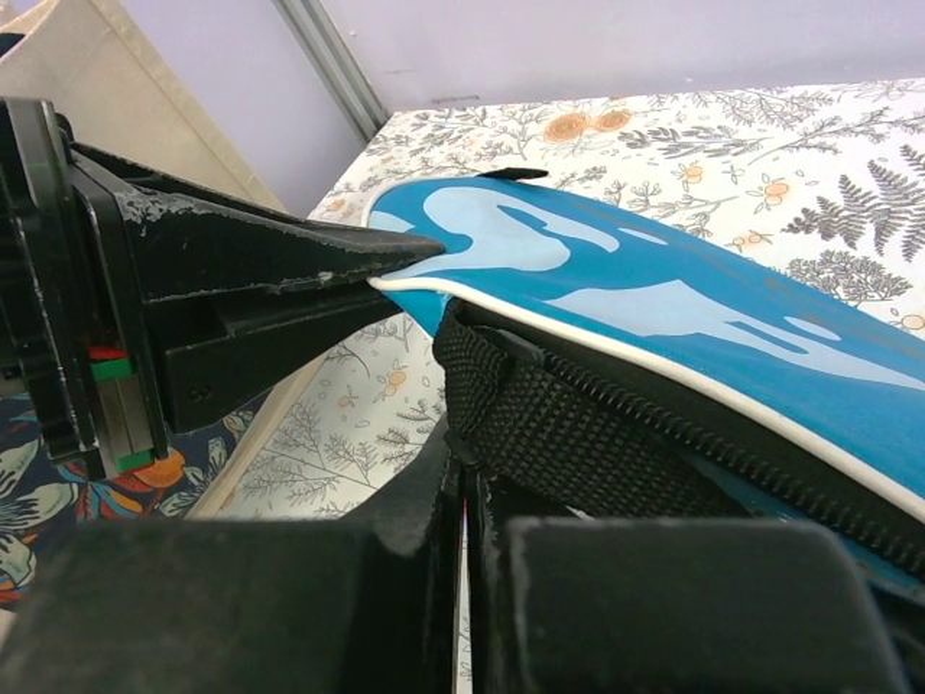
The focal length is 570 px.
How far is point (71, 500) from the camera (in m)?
0.310
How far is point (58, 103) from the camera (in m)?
0.256
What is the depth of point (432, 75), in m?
0.585
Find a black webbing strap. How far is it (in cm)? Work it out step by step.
Position in the image: (522, 425)
Edges: (445, 380), (743, 511)
Size in the image = sqrt((743 - 445)^2 + (511 - 380)^2) = 326 px
Physical size ≈ 5.9 cm
Depth = focal length * physical size / size in the image = 570 * 5.9 / 326 = 10.3 cm
